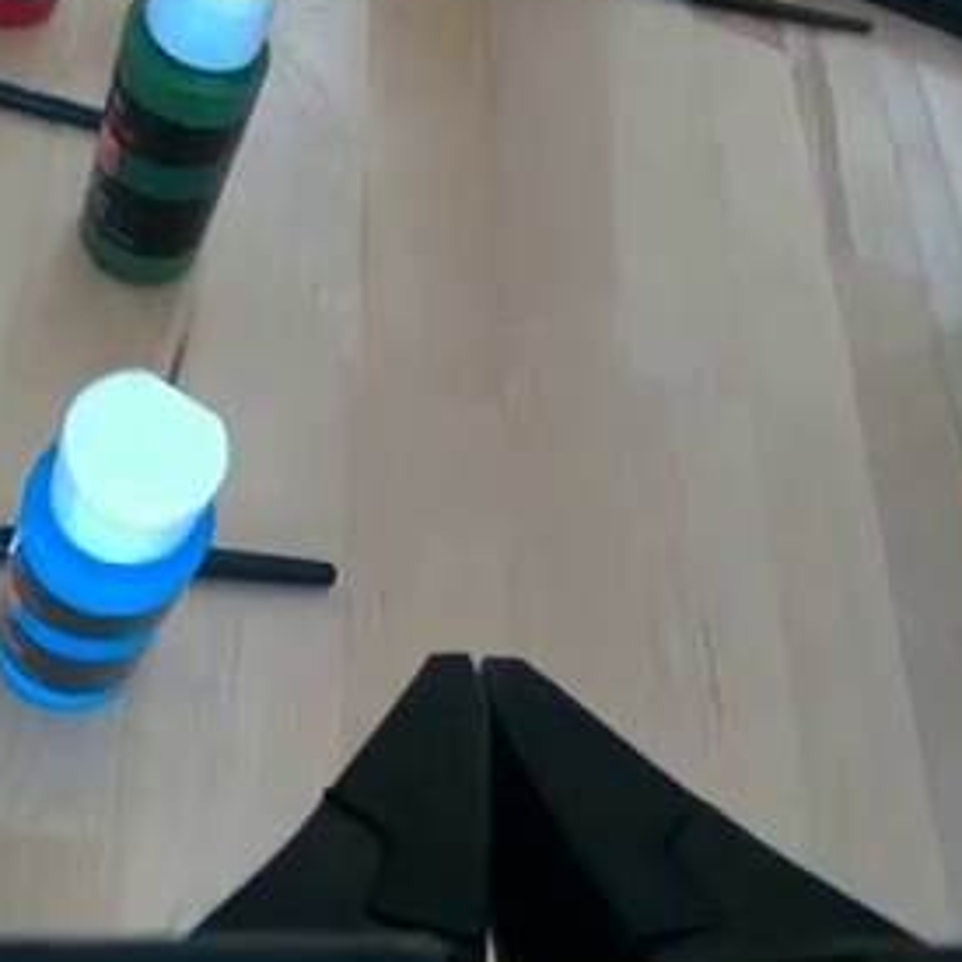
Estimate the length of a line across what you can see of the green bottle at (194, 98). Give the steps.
Real size: about 3.2 cm
Endpoints: (113, 79), (252, 112)
Apparent size = sqrt((252 - 113)^2 + (112 - 79)^2) = 143 px
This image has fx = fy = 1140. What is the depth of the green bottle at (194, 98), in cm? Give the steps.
Depth = focal length * real size / apparent size = 1140 * 3.2 / 143 = 25.5 cm
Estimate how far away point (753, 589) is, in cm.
34.8
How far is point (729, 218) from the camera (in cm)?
41.9
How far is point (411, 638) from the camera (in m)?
0.298
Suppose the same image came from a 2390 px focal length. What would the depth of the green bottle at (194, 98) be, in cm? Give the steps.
Depth = focal length * real size / apparent size = 2390 * 3.2 / 143 = 53.5 cm
